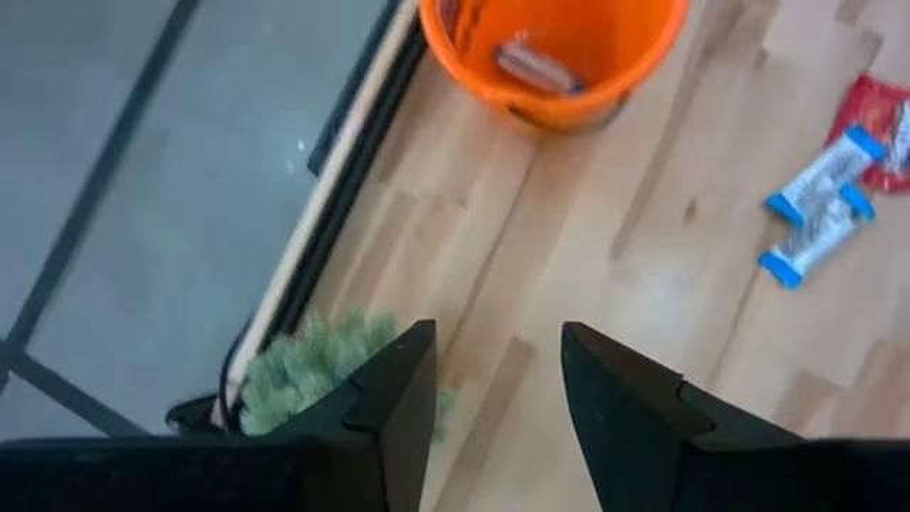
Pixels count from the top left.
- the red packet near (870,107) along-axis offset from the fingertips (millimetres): 301
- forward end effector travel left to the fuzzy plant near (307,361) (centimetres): 17
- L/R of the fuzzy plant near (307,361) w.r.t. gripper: left
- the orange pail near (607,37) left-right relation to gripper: right
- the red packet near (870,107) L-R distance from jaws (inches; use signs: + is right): 13
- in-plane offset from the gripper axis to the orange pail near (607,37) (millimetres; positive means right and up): 111, 99
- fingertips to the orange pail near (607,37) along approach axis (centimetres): 32
